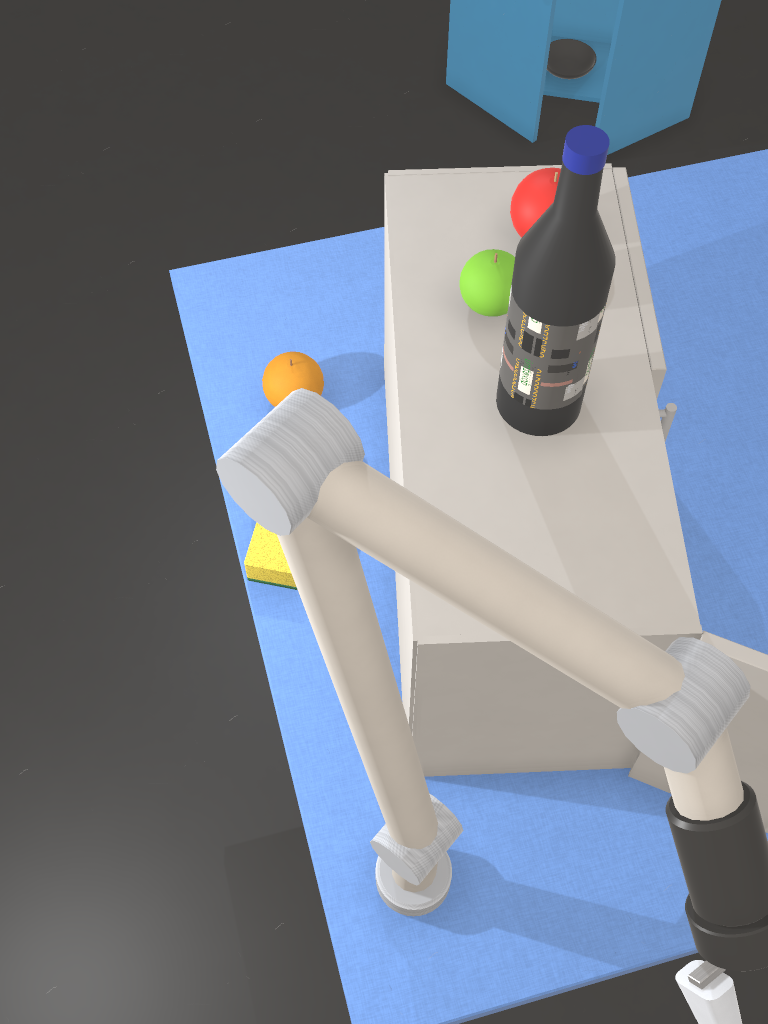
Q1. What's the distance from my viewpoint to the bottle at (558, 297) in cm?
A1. 90.8 cm.

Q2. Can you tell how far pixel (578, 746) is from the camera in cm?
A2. 118.5 cm.

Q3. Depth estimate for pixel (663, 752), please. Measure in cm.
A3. 73.3 cm.

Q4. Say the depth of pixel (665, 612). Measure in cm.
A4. 97.8 cm.

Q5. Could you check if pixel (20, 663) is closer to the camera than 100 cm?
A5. No.

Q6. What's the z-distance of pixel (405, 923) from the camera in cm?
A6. 116.9 cm.

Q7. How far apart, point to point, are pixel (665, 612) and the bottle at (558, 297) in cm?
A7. 26.9 cm.

